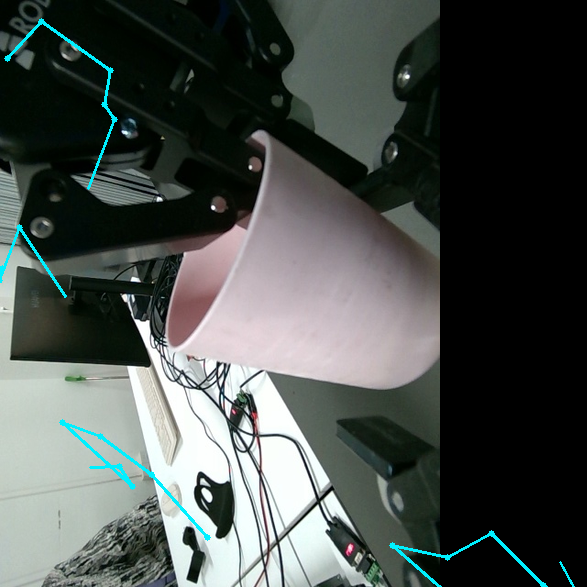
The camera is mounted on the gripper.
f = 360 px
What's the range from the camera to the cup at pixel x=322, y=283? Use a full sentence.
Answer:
The distance between the lens and the cup at pixel x=322, y=283 is 10.1 centimeters.
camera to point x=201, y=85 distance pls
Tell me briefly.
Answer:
The camera sees point x=201, y=85 at a depth of 12.2 centimeters.
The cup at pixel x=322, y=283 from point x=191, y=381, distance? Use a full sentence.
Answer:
Measured in 3D, the distance from the cup at pixel x=322, y=283 to point x=191, y=381 is 94.6 centimeters.
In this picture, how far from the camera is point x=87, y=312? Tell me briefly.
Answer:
Measured from the camera, point x=87, y=312 is 100.1 centimeters away.
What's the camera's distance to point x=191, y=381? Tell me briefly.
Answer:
The camera depth at point x=191, y=381 is 100.3 centimeters.
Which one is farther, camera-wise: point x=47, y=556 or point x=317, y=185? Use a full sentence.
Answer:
Given point x=47, y=556 and point x=317, y=185, the farther one from the lens is point x=47, y=556.
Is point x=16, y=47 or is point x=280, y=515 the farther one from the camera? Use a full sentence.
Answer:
From the camera's viewpoint, the farther of point x=16, y=47 and point x=280, y=515 is point x=280, y=515.
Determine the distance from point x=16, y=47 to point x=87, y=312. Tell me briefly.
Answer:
The distance separating point x=16, y=47 and point x=87, y=312 is roughly 96.8 centimeters.
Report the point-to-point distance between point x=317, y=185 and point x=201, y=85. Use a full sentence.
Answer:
Measured in 3D, the distance from point x=317, y=185 to point x=201, y=85 is 5.6 centimeters.
